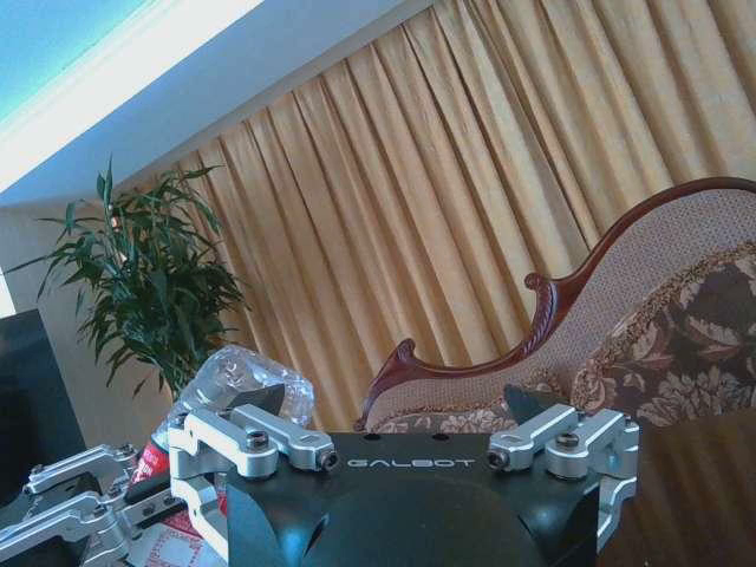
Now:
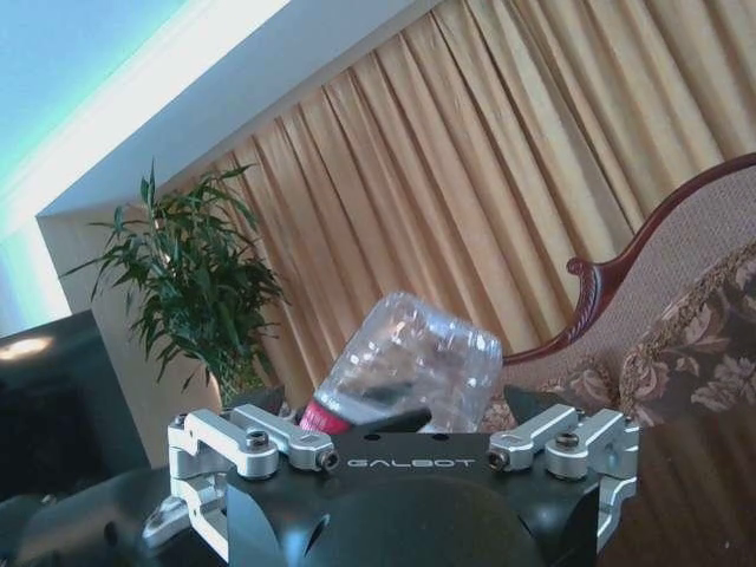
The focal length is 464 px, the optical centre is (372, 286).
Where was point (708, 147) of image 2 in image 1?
[660, 172]
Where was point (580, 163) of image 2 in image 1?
[541, 181]
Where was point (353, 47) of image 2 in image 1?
[324, 55]
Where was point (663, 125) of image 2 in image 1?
[619, 149]
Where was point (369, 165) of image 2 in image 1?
[336, 173]
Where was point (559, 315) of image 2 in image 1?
[516, 329]
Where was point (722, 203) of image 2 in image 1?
[670, 226]
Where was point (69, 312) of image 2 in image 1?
[13, 310]
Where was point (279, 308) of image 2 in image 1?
[239, 314]
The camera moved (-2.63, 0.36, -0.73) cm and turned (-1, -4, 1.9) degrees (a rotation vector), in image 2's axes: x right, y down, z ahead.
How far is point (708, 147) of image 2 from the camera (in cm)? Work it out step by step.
In image 1: (660, 172)
Lens distortion: small
Without the rotation = (660, 172) rotated by (1, 4, -1.9) degrees = (704, 147)
Parallax in x = 704 − 708 = -4 px, too small to triangulate
Depth ≈ 187.9 cm
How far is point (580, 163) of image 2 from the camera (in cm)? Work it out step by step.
In image 1: (541, 181)
Lens distortion: small
Without the rotation = (541, 181) rotated by (1, 4, -1.9) degrees = (576, 163)
Parallax in x = 576 − 580 = -4 px, too small to triangulate
Depth ≈ 204.2 cm
